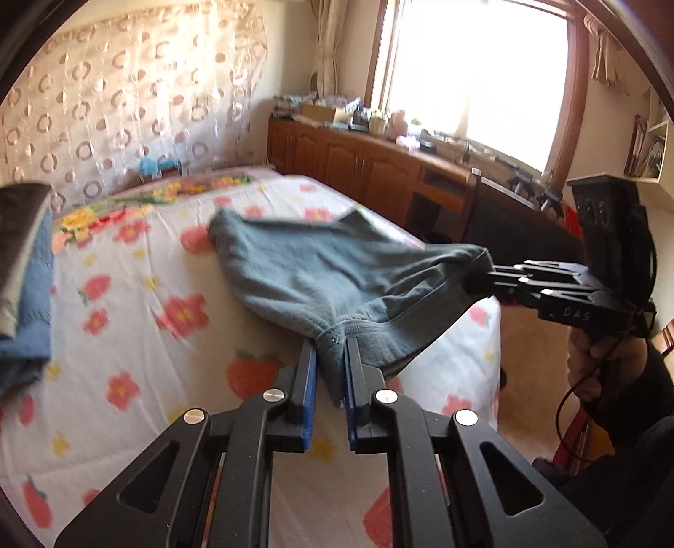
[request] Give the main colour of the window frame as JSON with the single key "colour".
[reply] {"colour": "brown"}
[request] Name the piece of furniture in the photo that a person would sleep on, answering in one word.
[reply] Bed
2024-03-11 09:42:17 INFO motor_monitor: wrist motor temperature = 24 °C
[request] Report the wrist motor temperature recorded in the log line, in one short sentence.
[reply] The wrist motor temperature was 24 °C.
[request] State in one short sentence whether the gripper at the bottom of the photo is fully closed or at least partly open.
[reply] The gripper is partly open, with a small gap between its fingers.
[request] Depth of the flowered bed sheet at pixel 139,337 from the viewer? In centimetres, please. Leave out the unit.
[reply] 19
